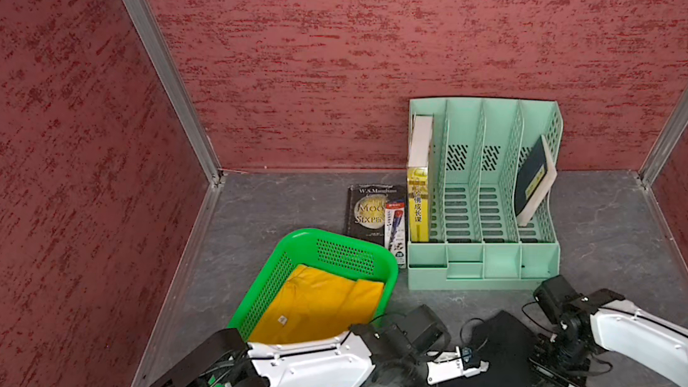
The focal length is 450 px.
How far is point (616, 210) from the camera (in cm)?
116.4
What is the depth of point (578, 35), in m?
0.96
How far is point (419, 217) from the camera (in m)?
0.97
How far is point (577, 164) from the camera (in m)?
1.26
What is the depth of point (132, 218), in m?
0.91
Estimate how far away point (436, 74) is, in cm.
103.4
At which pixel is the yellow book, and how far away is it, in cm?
(418, 165), 86.7 cm
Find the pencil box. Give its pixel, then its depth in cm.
(395, 214), 109.4 cm
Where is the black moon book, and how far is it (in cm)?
(366, 202), 113.9 cm
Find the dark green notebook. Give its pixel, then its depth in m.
(536, 172), 1.028 m
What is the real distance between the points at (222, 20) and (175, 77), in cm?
18.9
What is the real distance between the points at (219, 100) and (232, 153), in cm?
16.9
